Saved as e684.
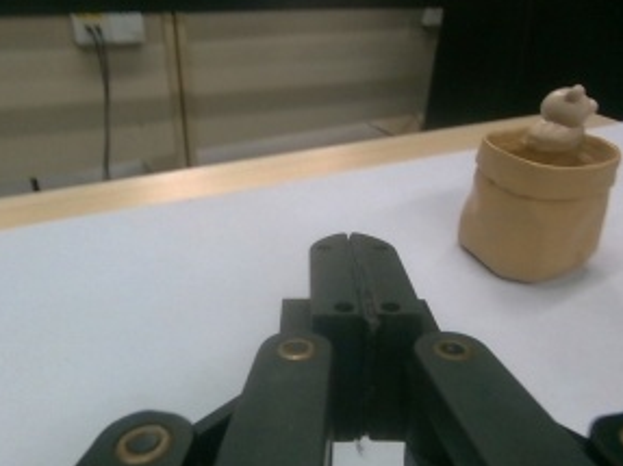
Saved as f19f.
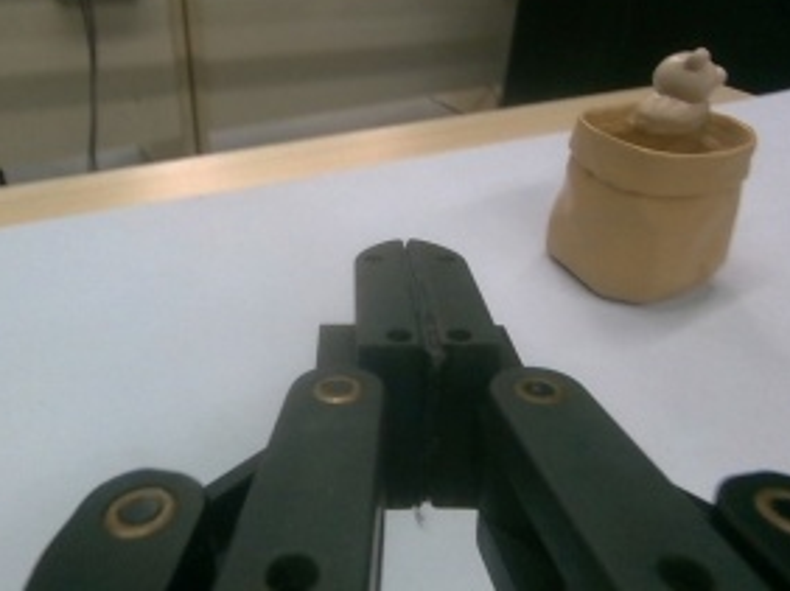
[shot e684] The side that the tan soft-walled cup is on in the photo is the right.
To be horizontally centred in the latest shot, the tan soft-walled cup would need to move left.
